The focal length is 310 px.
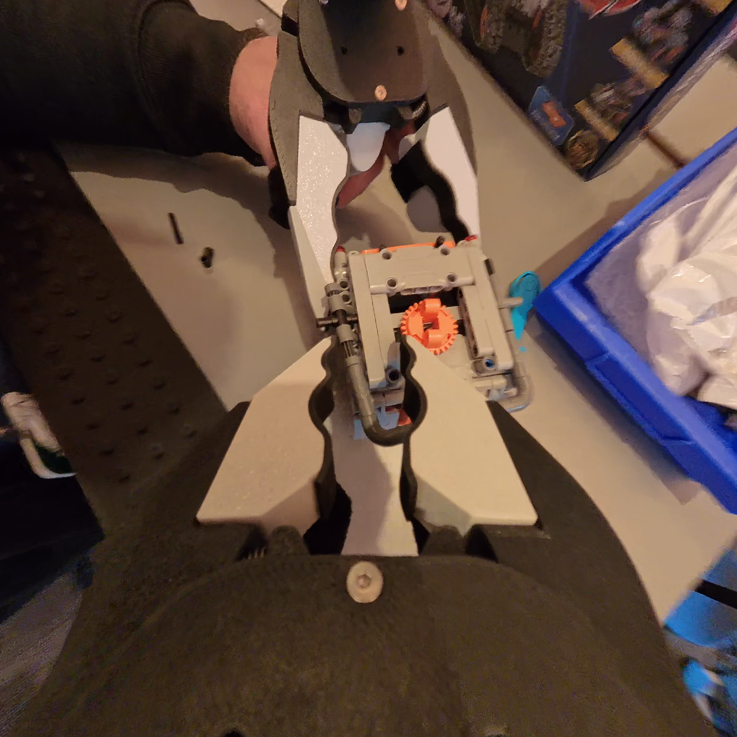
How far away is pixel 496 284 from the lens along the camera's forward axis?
16.3 cm

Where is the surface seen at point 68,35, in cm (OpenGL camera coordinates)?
(-18.6, 20.7, -19.2)

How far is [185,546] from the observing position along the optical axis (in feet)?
0.188

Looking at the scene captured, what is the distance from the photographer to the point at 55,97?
218mm

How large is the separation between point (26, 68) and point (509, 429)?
0.360 m

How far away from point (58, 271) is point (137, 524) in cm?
28.4

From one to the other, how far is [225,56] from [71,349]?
0.224 meters

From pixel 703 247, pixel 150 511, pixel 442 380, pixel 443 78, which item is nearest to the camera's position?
pixel 150 511

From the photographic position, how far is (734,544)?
1153 mm

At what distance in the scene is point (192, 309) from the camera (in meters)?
0.259

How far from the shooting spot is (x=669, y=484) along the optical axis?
24.9 centimetres

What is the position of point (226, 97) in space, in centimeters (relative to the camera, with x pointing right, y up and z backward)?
(-9.2, 17.5, -20.0)

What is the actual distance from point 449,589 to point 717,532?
339 mm

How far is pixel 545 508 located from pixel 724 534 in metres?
0.317

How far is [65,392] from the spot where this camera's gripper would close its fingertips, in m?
0.225

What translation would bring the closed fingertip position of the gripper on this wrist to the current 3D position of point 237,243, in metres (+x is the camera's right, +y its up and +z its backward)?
(-0.118, 0.097, -0.124)

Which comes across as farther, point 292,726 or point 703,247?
point 703,247

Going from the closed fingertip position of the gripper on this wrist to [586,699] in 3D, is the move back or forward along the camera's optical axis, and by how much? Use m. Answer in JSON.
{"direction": "back", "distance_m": 0.114}

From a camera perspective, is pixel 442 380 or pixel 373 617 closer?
pixel 373 617

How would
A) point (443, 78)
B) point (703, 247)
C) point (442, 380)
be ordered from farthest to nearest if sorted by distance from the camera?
point (703, 247), point (443, 78), point (442, 380)

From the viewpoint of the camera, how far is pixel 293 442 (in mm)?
79

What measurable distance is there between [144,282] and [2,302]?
0.091 m

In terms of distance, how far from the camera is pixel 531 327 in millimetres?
274

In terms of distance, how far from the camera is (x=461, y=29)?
1.105ft

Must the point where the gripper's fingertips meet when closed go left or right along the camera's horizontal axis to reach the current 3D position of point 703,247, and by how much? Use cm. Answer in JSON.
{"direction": "right", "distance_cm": 20.9}

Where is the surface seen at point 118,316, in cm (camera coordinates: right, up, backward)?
(-19.0, 3.9, -23.5)
